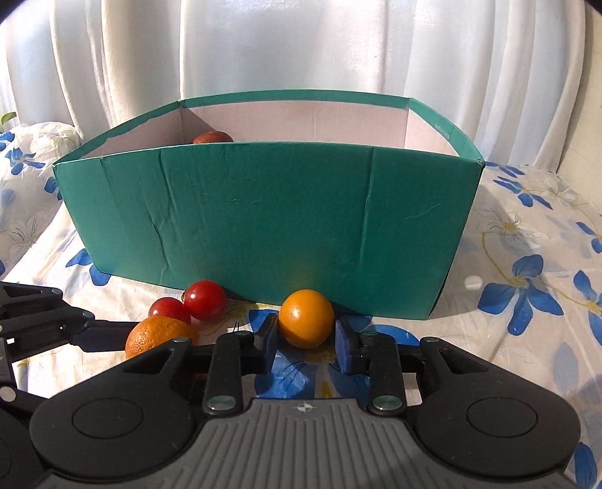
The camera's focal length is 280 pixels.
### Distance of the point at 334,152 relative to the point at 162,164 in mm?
Somewhere around 84mm.

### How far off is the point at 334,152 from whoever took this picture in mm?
Roughly 108mm from the viewpoint.

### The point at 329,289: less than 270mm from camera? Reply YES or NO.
YES

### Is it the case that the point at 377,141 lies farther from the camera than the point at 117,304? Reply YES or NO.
YES

